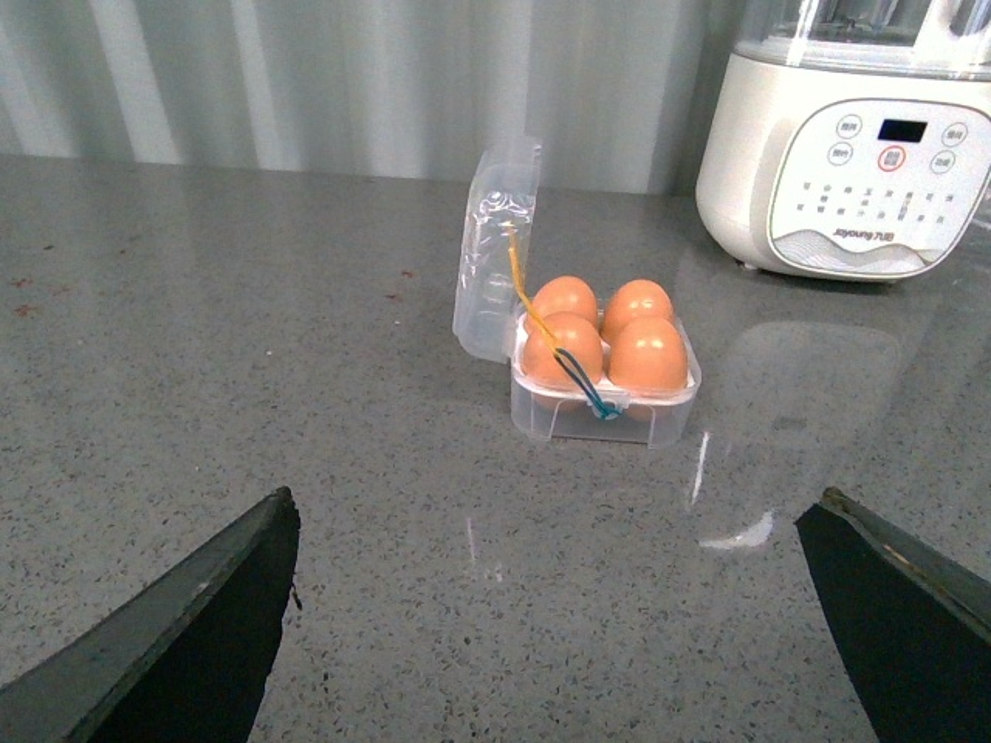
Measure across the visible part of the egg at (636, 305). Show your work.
Real span: about 3.8 cm
Edges: (602, 319), (666, 295)
Span in the image = sqrt((666 - 602)^2 + (319 - 295)^2) = 68 px
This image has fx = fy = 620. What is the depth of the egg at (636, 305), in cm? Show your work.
Distance from the camera = focal length * real span / span in the image = 620 * 3.8 / 68 = 34.6 cm
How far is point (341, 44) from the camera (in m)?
0.692
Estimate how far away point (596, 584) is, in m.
0.251
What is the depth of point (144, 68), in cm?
72.2
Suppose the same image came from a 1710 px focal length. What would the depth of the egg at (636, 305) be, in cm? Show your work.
Distance from the camera = focal length * real span / span in the image = 1710 * 3.8 / 68 = 95.6 cm
